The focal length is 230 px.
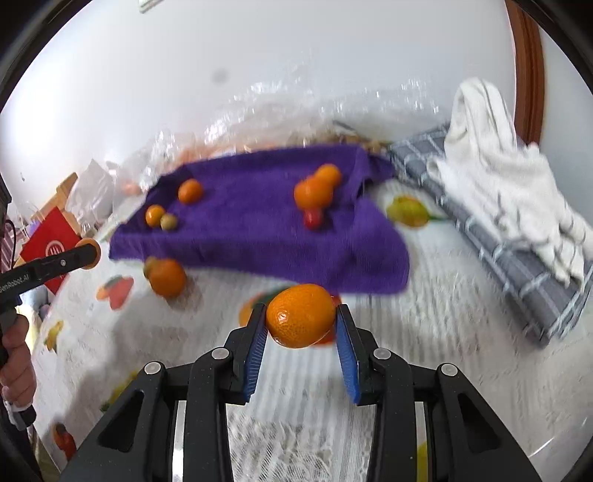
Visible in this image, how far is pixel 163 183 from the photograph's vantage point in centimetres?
32.6

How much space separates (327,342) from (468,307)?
0.119 metres

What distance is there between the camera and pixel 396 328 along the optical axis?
5.90 inches

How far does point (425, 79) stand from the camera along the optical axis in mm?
262

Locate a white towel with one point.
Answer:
(514,181)

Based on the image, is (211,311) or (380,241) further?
(211,311)

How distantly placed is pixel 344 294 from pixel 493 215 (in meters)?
0.165

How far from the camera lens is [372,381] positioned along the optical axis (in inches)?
2.56

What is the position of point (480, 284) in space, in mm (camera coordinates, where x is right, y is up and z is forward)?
(159, -28, 154)

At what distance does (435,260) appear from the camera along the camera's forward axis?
0.184m

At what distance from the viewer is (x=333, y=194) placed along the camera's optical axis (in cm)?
26.0

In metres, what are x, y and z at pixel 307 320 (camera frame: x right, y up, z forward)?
(0.003, -0.032, 0.104)

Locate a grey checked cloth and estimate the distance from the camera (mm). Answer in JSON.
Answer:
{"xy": [489, 241], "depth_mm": 155}

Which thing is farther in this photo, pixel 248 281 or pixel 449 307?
pixel 248 281

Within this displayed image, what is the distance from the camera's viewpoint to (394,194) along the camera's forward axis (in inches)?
10.44

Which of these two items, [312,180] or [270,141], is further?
[270,141]

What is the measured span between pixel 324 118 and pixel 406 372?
1.120 feet

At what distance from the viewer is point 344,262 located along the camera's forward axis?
0.558 feet

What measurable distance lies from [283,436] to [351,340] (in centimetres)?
9.0
